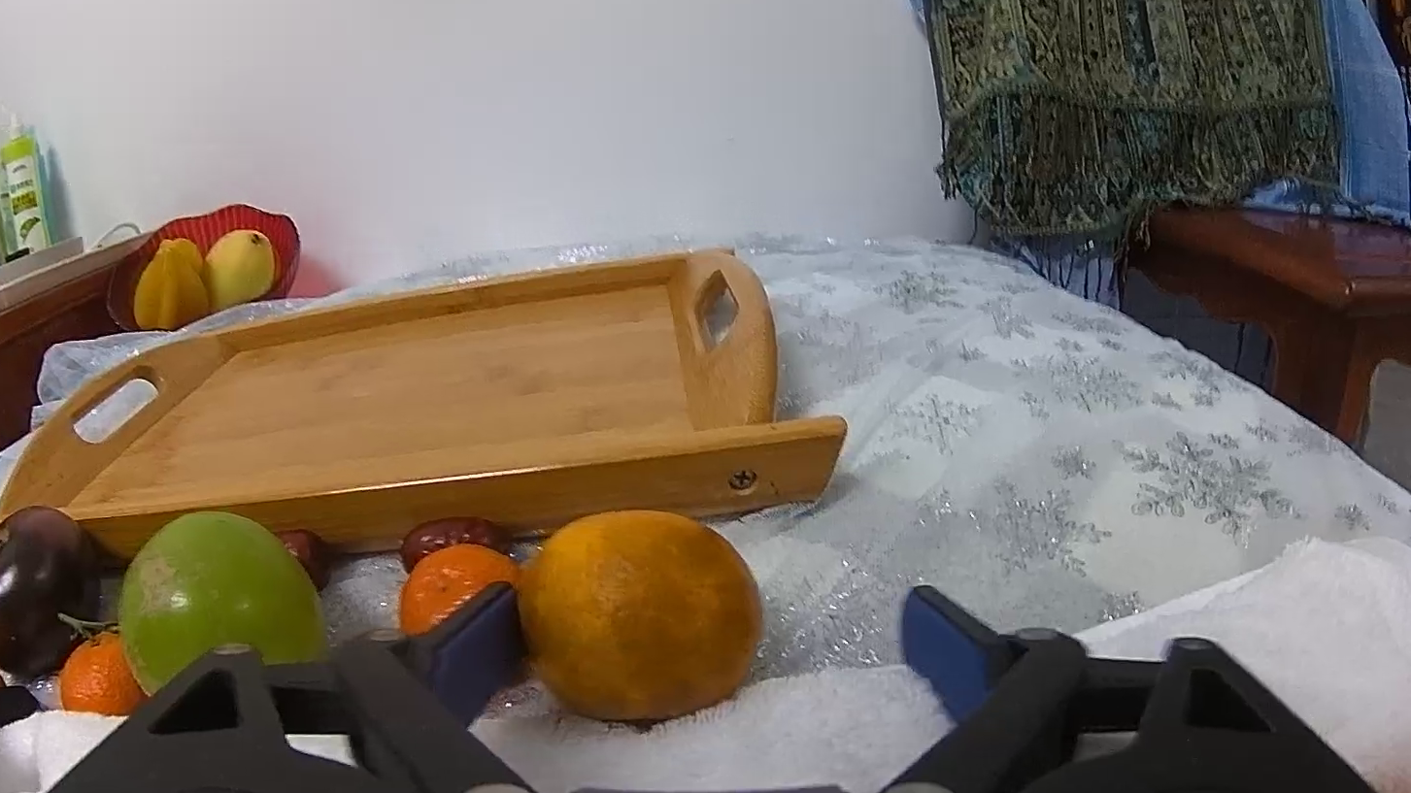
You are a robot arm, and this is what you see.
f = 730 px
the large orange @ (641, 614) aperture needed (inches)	1.9
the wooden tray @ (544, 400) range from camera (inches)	11.2
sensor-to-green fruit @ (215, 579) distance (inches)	5.2
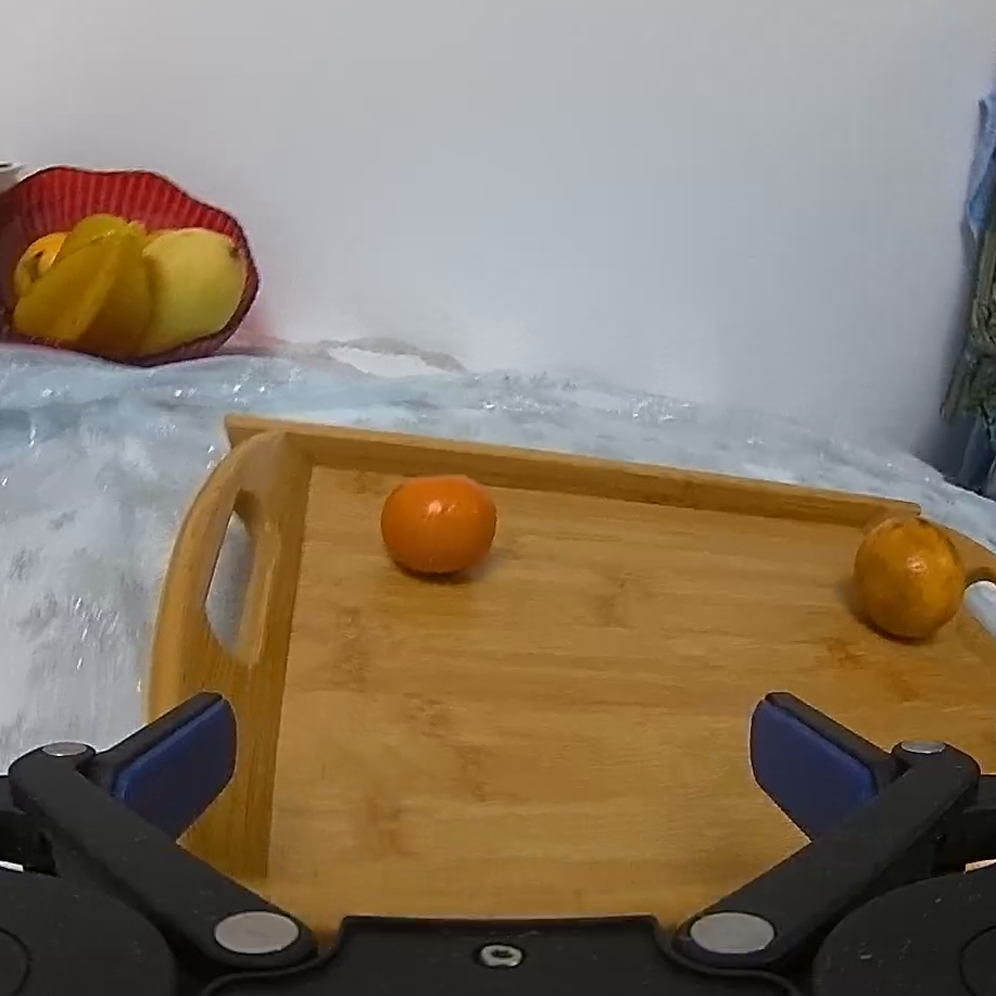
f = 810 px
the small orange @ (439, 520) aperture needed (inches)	1.6
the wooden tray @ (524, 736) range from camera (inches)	9.1
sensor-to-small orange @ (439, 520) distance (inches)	11.1
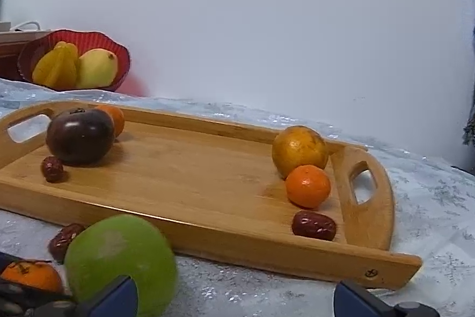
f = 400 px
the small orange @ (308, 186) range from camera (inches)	12.1
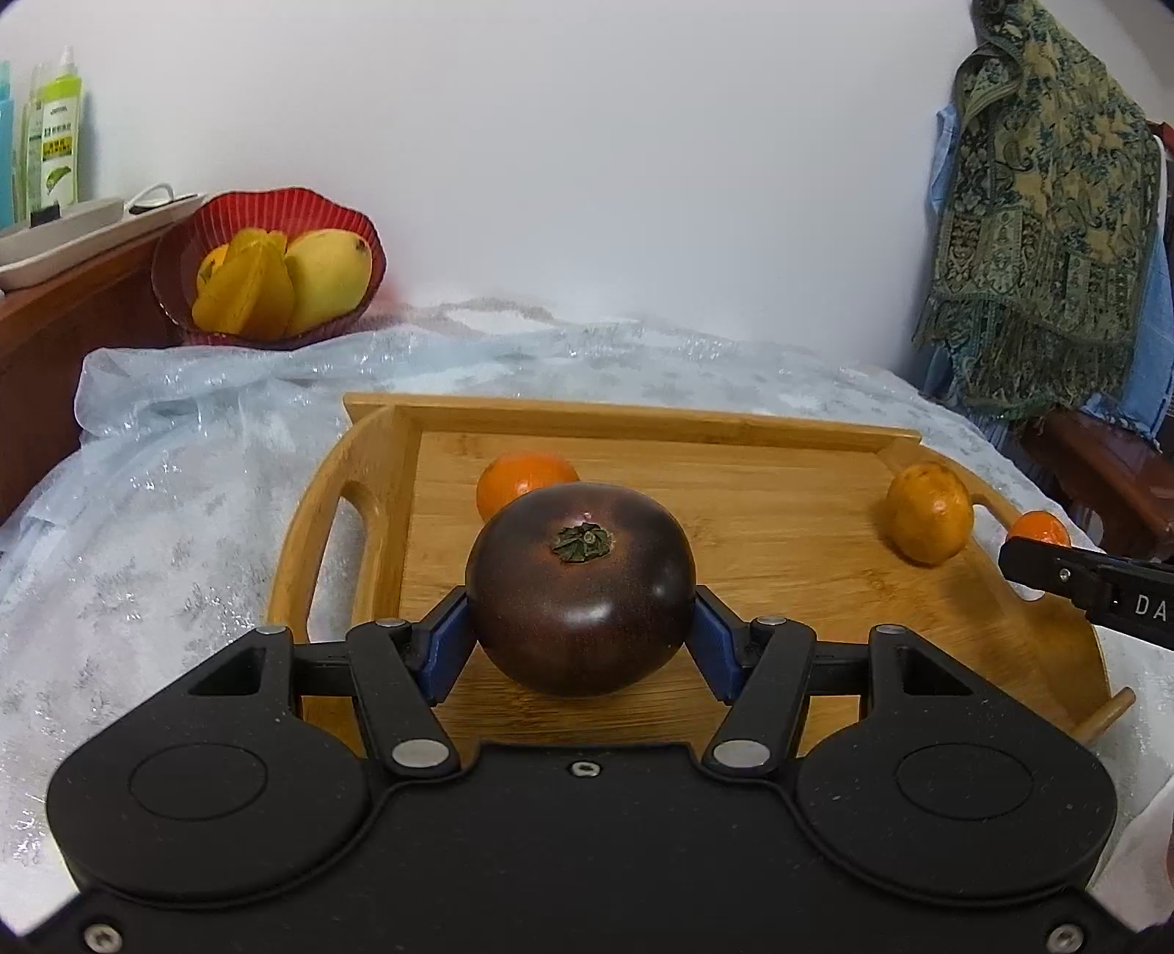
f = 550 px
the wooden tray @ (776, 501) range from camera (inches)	10.8
